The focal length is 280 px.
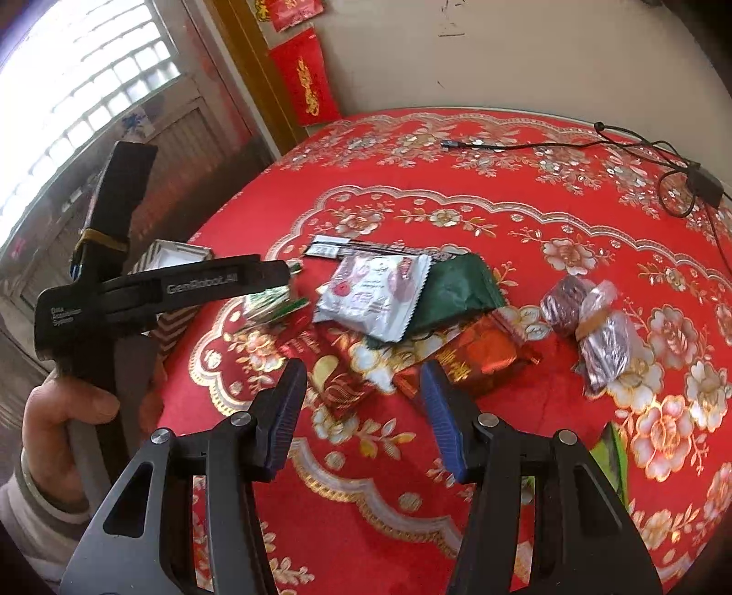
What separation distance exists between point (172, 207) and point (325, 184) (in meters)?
0.428

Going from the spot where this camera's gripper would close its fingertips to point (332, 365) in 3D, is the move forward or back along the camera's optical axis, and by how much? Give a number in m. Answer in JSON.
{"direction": "forward", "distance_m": 0.050}

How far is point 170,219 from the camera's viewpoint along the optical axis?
0.525m

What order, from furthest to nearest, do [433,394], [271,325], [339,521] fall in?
[271,325]
[339,521]
[433,394]

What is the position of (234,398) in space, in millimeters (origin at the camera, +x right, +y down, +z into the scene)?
(-101, 78, 196)

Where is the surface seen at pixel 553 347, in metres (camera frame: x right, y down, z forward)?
(0.122, 0.030, 0.148)

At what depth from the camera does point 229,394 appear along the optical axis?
0.200 m

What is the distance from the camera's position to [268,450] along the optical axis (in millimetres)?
69

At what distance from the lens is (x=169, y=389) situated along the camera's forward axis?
22.3cm

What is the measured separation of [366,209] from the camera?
11.41 inches

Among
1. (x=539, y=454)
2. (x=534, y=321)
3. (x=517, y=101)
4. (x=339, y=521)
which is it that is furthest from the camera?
(x=517, y=101)

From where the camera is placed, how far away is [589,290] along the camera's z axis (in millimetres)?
129

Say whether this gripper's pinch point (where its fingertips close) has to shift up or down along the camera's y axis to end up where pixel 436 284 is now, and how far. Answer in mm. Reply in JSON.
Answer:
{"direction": "up", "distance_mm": 47}

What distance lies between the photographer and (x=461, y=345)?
0.146 meters

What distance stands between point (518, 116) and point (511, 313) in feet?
1.337

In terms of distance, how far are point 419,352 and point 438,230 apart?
11.8 centimetres

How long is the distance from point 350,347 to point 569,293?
0.491 ft

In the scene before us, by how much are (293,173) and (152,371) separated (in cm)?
38.6

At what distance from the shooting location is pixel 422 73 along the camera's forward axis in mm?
418

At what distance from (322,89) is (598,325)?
688mm

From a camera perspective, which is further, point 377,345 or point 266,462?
point 377,345

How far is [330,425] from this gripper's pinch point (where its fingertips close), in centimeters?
6.0

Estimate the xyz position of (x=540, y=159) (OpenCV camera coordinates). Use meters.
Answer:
(0.219, -0.173, 0.264)

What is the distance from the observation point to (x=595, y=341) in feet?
0.371

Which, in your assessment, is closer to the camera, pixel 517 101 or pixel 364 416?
pixel 364 416

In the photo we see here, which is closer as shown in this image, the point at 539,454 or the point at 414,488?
the point at 539,454

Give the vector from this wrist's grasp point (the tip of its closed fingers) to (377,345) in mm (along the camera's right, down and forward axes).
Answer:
(9, -6, 61)
